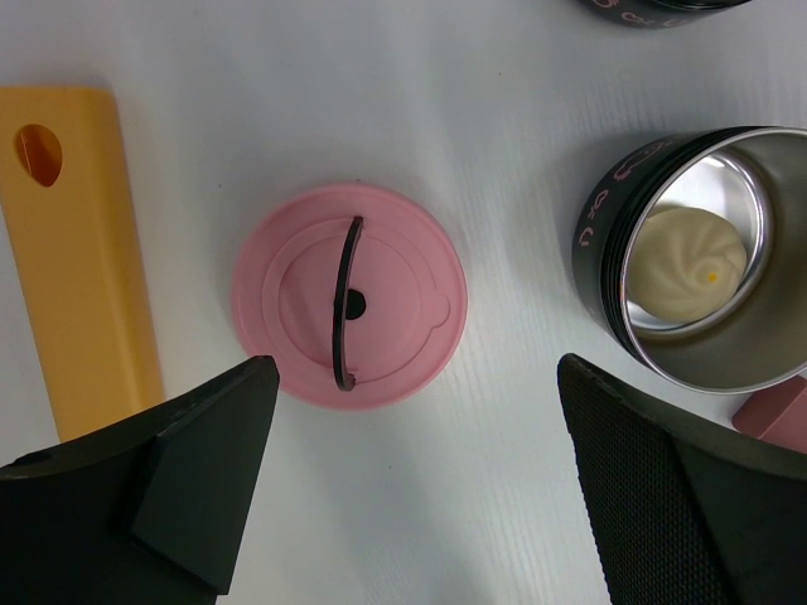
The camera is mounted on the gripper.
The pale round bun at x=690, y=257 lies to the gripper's right.
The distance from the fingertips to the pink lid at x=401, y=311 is 11.2 cm.
